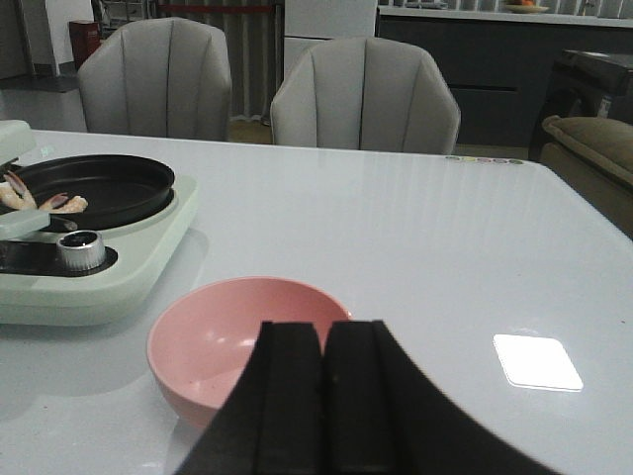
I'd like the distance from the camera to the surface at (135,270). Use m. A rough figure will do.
0.38 metres
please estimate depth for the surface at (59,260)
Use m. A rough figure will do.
0.38 metres
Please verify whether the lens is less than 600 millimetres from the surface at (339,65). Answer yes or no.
no
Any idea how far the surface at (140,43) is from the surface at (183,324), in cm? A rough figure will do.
145 centimetres
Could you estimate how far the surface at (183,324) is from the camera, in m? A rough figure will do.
0.34 metres
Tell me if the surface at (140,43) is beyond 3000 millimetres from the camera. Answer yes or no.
no
